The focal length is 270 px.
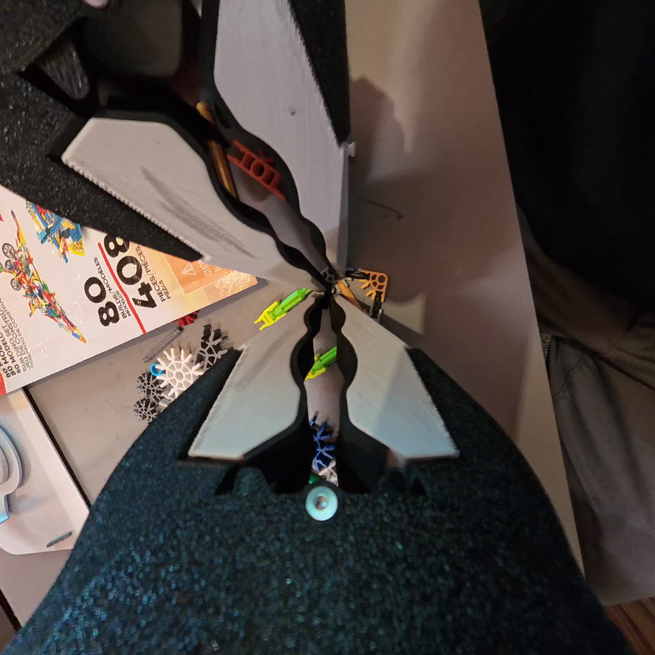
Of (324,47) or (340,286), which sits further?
(340,286)

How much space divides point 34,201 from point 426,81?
0.149 meters

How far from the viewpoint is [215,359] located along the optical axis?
0.582ft

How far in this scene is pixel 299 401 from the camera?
0.076m

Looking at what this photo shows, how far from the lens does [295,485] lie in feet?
0.579

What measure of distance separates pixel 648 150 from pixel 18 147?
0.674 ft

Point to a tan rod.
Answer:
(345, 291)

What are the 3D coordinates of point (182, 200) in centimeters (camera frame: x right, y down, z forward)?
(-4.3, -3.7, 8.1)

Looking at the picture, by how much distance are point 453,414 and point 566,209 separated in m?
0.147

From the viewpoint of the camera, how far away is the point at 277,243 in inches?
4.05

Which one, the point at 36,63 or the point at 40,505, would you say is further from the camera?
the point at 40,505

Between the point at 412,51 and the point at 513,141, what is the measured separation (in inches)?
3.31

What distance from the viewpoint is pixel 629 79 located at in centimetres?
10.9

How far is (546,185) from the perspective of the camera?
0.503ft

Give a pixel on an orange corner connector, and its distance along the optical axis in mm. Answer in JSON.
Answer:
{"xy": [374, 283], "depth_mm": 144}

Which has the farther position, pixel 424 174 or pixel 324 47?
pixel 424 174

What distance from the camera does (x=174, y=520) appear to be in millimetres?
49

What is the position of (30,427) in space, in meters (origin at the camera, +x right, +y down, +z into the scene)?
(-0.254, 0.086, 0.235)

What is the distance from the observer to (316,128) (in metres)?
0.080
